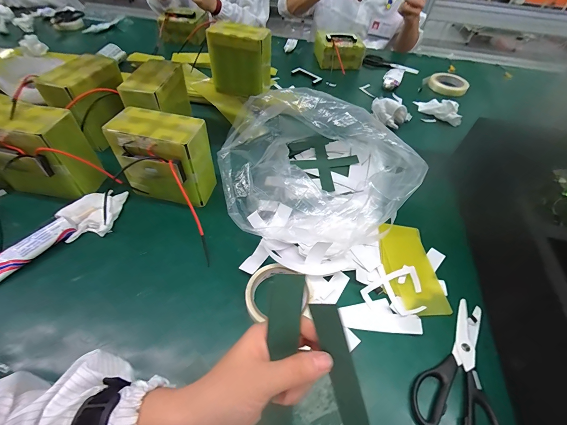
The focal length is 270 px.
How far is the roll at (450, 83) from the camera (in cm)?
87.0
